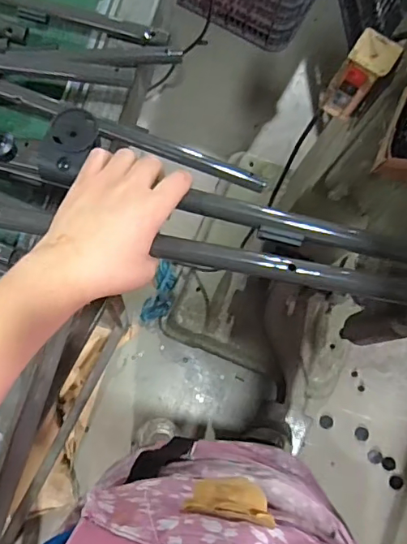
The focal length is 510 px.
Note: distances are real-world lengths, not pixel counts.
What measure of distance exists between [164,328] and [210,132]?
24.86 inches

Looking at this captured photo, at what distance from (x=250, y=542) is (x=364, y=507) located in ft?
4.164

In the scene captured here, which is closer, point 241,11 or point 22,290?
point 22,290

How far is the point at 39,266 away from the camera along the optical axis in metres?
0.339

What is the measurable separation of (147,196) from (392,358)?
1.228 meters

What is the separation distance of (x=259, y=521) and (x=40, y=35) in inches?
22.83

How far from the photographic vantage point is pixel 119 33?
612 mm

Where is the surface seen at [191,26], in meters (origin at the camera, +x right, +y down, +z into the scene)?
(-0.045, -0.691, 1.492)

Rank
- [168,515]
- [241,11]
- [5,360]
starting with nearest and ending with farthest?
[168,515] < [5,360] < [241,11]

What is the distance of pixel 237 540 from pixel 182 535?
0.027 m

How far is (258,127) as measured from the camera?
157.9 cm

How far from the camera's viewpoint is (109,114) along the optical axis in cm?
58.7

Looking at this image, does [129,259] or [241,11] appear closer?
[129,259]

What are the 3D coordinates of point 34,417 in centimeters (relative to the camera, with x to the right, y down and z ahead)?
(-19.2, 16.6, 54.7)

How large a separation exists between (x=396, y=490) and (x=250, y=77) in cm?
121.6

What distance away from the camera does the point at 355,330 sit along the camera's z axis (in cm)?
56.1

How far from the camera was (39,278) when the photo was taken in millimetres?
334

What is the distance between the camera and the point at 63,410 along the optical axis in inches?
49.04

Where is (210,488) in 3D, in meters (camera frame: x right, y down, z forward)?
(0.002, 0.120, 0.276)

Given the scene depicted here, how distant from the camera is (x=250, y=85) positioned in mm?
1555

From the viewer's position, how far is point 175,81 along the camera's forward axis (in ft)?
5.129

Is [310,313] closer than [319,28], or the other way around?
[310,313]

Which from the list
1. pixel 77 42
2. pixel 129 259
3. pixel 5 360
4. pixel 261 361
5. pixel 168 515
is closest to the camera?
pixel 168 515
